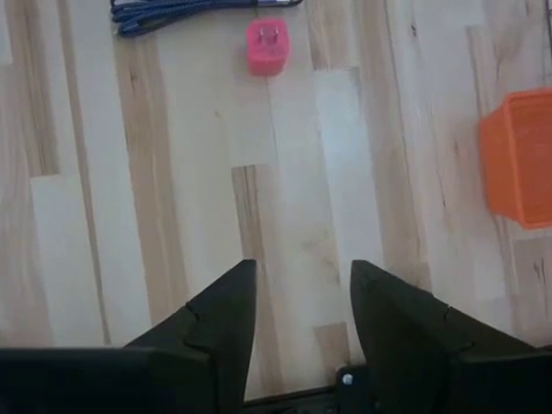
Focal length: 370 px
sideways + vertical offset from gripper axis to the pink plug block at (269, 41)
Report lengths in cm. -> left by 1.0 centimetres, then up by 7.7 centimetres
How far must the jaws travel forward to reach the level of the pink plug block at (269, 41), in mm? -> 238 millimetres
